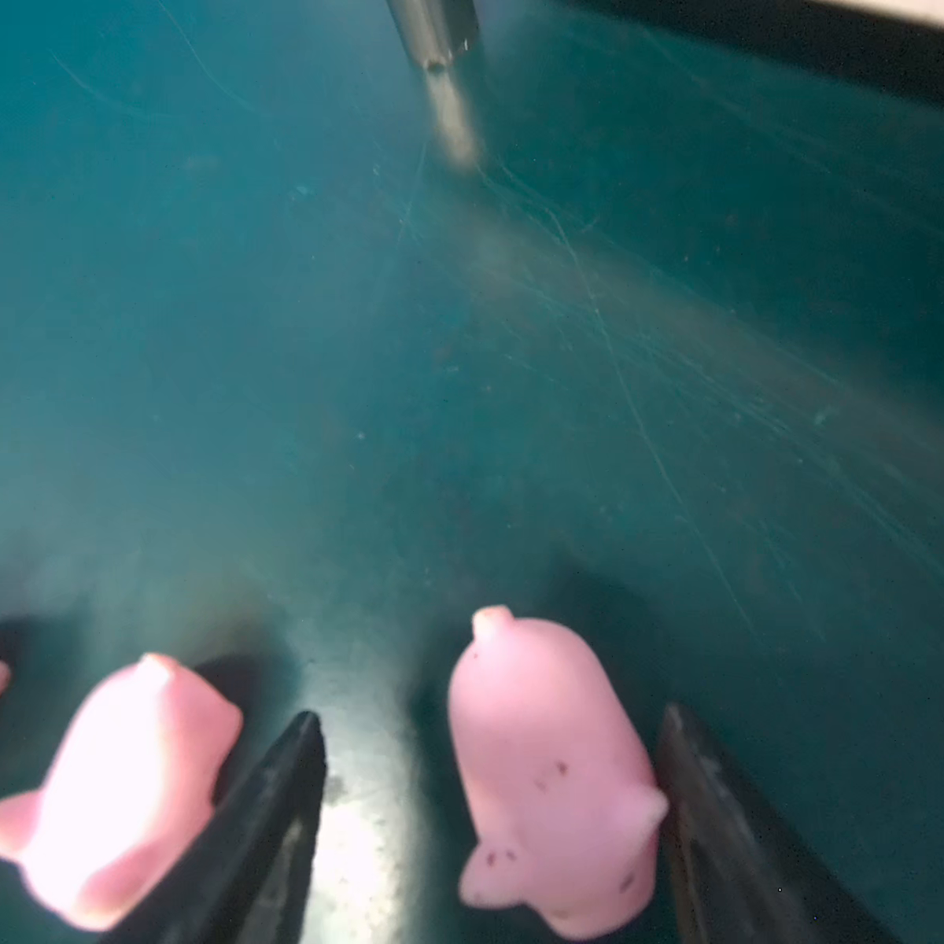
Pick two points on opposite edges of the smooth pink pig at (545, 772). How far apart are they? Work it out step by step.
Actual size ≈ 3.0 cm
Edges: (461, 778), (651, 766)
Size in pixels = √((651 − 461)² + (778 − 766)²) = 190 px
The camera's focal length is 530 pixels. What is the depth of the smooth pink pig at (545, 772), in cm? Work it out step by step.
Depth = focal length × actual size ÷ size in pixels = 530 × 3.0 ÷ 190 = 8.4 cm
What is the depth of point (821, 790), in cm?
9.6
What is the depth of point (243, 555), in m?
0.14
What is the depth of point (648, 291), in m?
0.13
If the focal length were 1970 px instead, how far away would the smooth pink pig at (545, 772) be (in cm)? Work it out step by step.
Depth = focal length × actual size ÷ size in pixels = 1970 × 3.0 ÷ 190 = 31.1 cm
